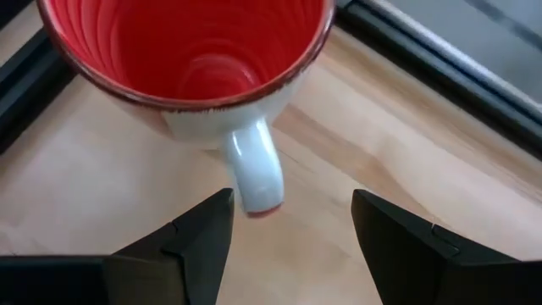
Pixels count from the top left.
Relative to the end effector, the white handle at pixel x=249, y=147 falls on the left.
